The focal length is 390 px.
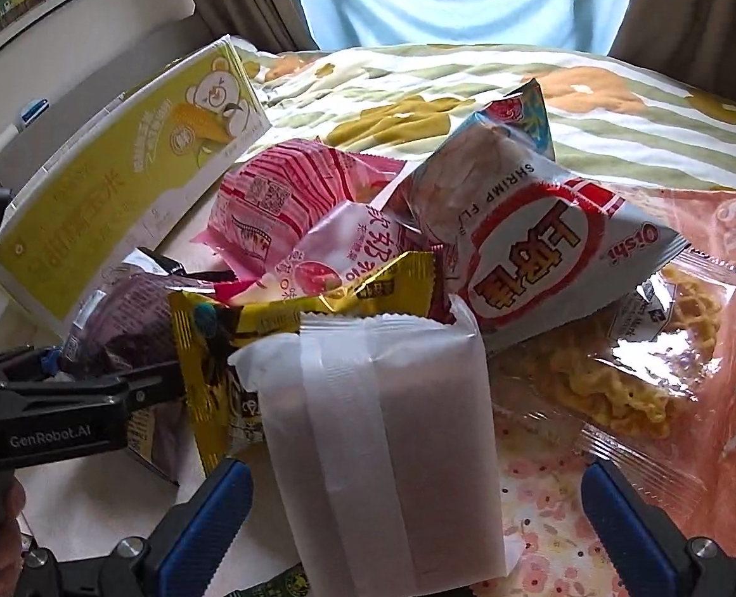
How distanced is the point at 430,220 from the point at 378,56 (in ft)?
3.559

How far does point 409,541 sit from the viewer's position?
0.303 ft

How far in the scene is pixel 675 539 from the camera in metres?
0.051

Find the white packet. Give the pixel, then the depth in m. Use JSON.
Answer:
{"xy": [389, 459], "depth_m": 0.093}

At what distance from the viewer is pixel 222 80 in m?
0.306

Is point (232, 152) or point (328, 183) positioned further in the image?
point (232, 152)

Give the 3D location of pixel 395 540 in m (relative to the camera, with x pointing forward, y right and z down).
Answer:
(0.092, 0.006, 0.066)

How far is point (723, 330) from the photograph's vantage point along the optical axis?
4.33 inches

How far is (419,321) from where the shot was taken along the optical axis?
11.3 cm

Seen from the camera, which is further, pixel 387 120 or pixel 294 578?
pixel 387 120

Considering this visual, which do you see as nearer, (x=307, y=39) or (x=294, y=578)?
(x=294, y=578)

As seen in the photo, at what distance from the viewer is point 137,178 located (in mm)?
265

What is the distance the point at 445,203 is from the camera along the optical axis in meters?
0.149

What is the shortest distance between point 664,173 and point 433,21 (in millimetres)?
1116

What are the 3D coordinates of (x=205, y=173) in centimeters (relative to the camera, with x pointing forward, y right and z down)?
(32.8, -15.1, -11.9)

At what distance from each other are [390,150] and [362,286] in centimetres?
58.3

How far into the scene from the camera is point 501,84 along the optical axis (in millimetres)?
761
